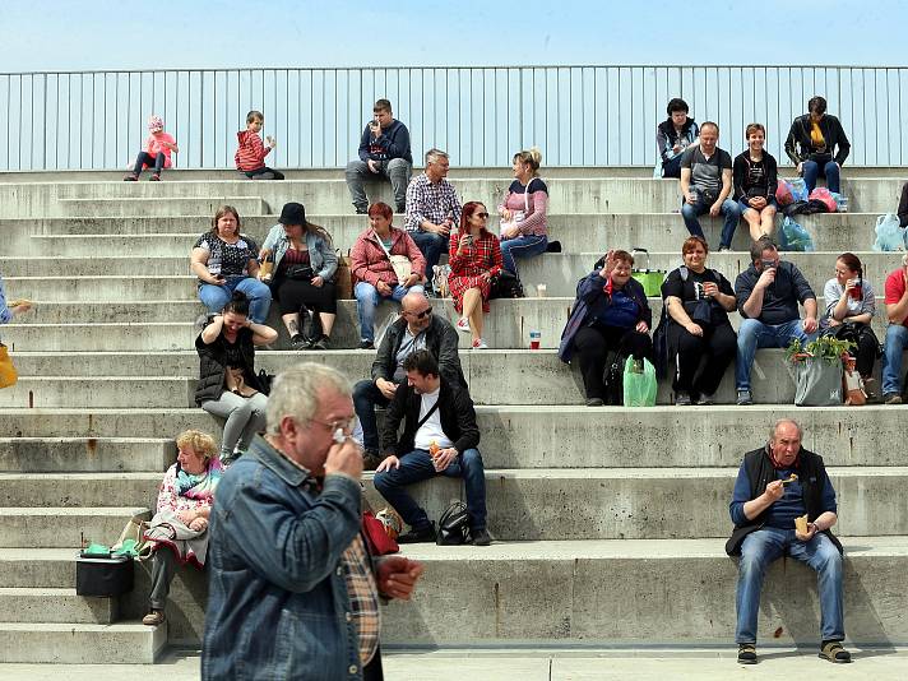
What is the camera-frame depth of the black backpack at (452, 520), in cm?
944.5
